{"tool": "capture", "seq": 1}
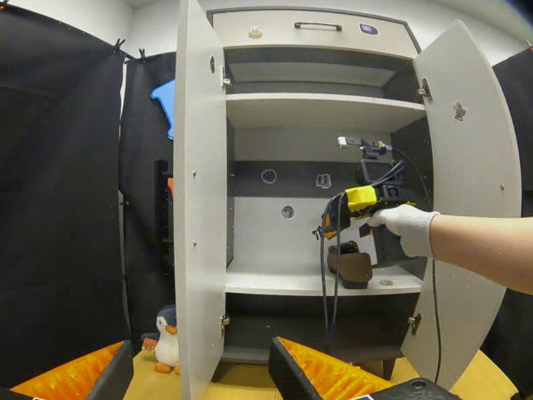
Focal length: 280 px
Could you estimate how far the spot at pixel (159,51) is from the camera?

~116.7 cm

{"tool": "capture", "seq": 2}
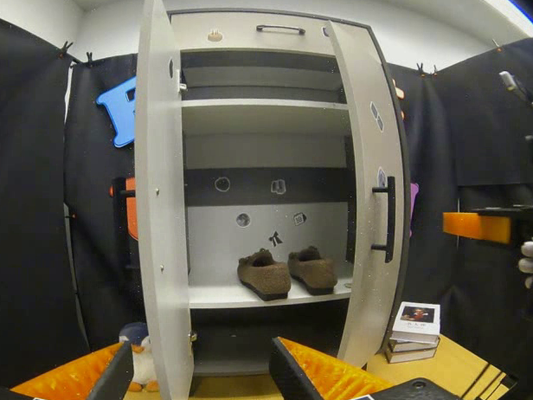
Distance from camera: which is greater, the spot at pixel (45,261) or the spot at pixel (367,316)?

the spot at pixel (45,261)

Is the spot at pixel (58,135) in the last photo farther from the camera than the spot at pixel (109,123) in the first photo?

no

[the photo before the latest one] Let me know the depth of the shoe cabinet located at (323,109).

~64.0 cm

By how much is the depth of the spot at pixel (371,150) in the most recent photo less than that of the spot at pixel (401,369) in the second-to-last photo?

17.8 cm

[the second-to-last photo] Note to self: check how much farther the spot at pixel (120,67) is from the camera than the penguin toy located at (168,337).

~47.8 cm

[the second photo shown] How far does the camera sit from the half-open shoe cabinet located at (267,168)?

~81.5 cm

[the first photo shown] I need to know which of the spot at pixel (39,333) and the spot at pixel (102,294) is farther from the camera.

the spot at pixel (102,294)

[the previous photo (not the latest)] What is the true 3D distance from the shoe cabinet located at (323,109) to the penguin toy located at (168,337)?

~73.7 cm

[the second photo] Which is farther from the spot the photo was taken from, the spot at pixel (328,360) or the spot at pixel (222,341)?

the spot at pixel (222,341)

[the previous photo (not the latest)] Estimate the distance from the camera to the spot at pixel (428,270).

~53.3 cm

